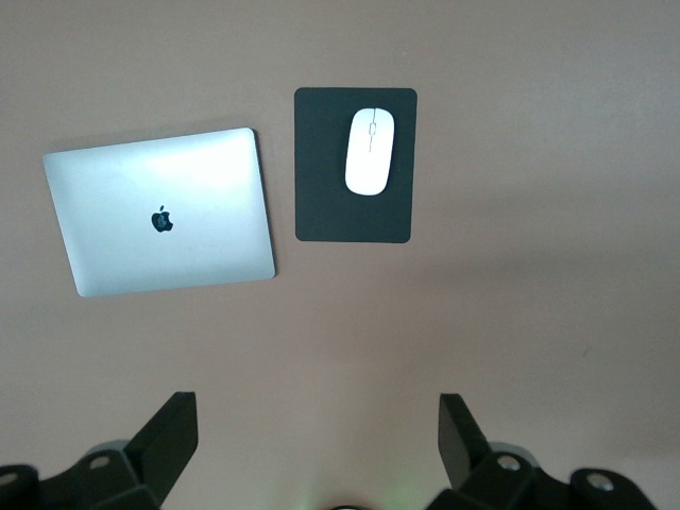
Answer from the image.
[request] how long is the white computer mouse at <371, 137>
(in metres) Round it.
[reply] About 0.11 metres
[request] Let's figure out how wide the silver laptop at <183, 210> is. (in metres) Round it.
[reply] About 0.21 metres
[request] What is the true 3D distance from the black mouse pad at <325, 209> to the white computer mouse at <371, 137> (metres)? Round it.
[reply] About 0.12 metres
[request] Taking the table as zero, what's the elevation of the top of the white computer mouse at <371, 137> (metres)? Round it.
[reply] About 0.02 metres
